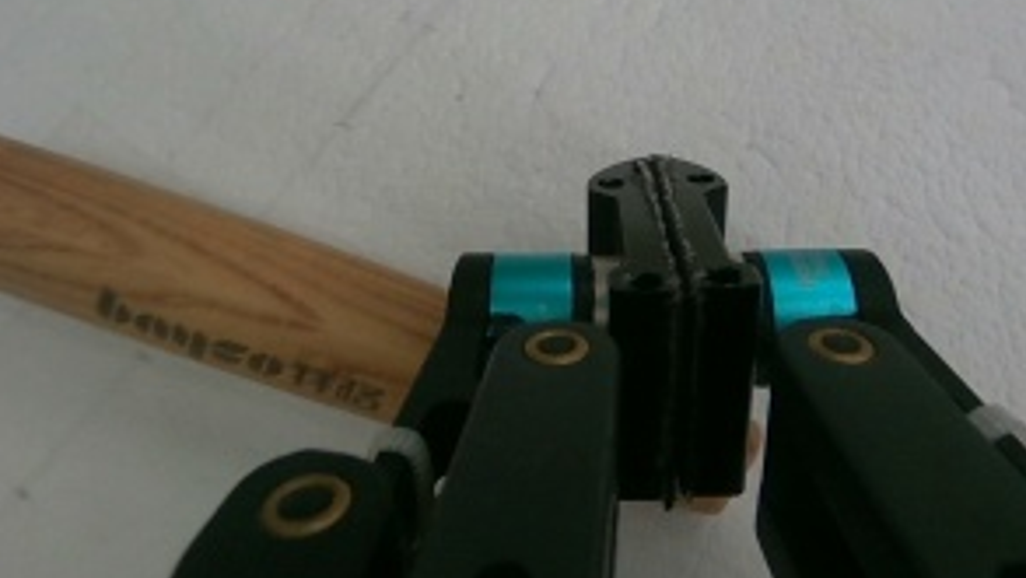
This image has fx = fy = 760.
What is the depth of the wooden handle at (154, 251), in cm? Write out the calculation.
Physical size ≈ 2.1 cm
Opposite edges: (127, 333), (174, 194)
Size in pixels = √((174 − 127)² + (333 − 194)²) = 147 px
Distance = focal length × physical size ÷ size in pixels = 760 × 2.1 ÷ 147 = 10.9 cm
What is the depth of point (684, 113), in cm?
13.0
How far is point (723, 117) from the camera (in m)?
0.130
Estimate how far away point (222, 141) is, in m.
0.127
